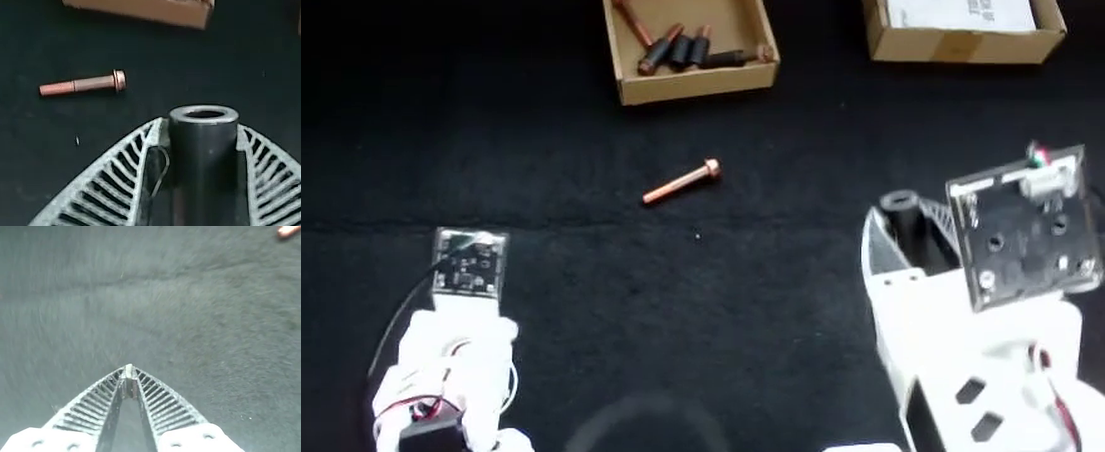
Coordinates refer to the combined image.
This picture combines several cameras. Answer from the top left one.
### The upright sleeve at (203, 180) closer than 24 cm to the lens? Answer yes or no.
Yes

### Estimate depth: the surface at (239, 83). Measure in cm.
Around 45.7 cm.

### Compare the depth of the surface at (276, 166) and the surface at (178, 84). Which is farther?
The surface at (178, 84) is further.

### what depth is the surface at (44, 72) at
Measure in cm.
Roughly 44.8 cm.

